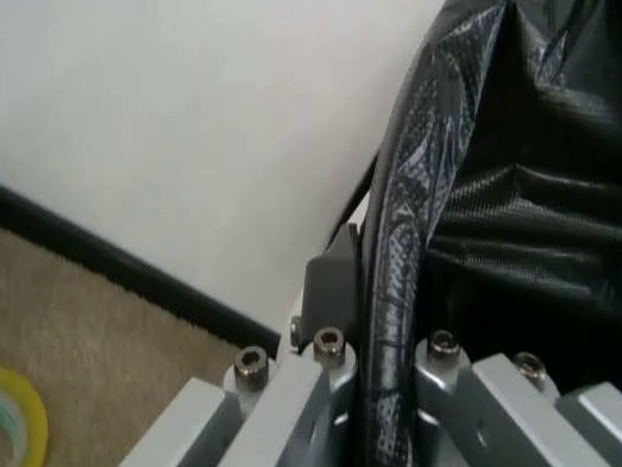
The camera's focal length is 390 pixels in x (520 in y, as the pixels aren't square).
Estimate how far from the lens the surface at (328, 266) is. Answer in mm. 117
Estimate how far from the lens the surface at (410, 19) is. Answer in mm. 354
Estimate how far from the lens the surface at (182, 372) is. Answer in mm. 543
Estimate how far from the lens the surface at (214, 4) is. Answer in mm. 355
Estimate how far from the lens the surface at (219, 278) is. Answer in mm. 538
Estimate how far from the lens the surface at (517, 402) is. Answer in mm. 68
